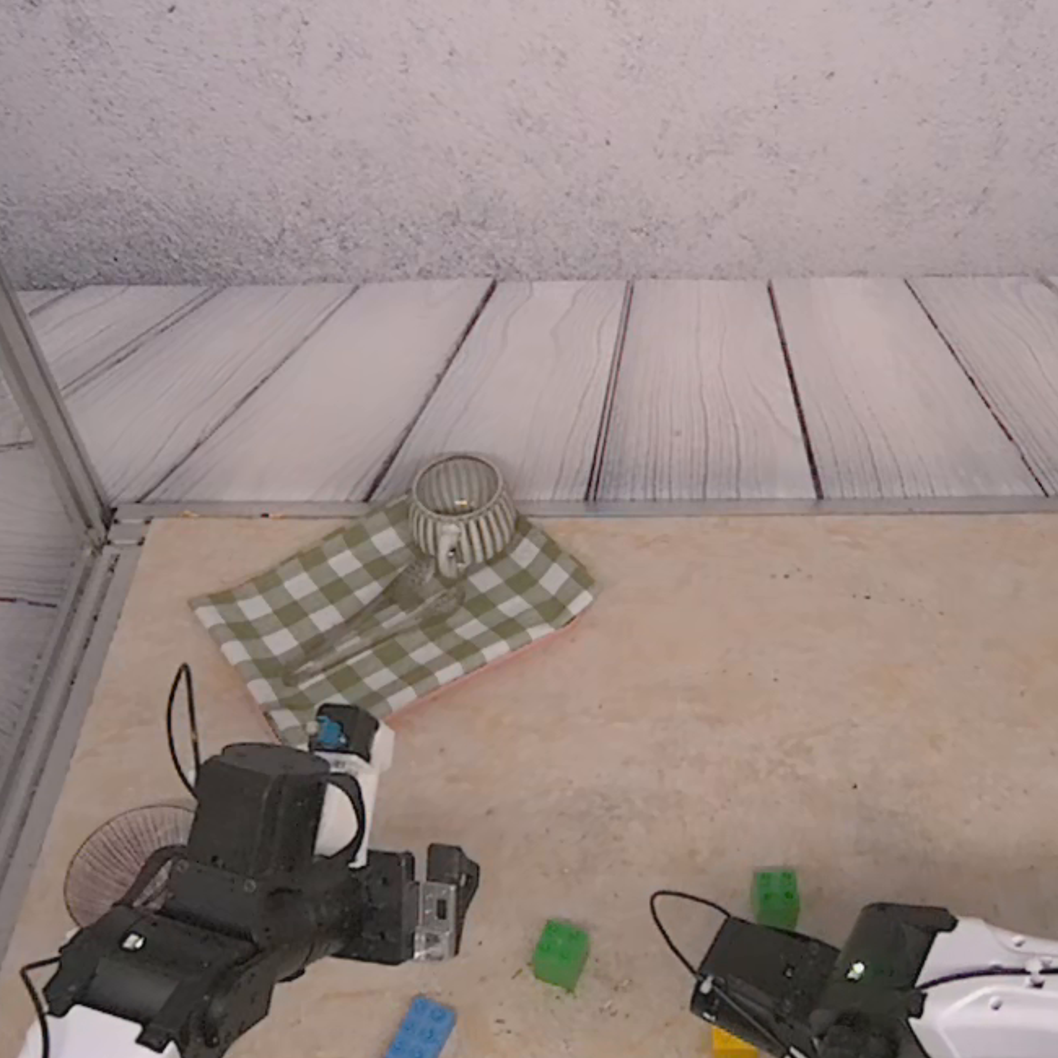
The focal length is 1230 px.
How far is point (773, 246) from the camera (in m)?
1.062
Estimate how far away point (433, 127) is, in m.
0.975
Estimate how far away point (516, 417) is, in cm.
119.5
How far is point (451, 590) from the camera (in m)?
1.138
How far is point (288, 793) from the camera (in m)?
0.616
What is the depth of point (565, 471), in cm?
124.5
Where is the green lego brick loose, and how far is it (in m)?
(559, 949), 0.900 m
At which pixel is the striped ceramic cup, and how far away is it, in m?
(463, 516), 1.131 m
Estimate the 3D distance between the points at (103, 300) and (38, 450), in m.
0.179
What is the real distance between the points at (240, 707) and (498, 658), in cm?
23.0
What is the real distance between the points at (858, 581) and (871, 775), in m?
0.220
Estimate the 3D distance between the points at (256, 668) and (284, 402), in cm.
26.1
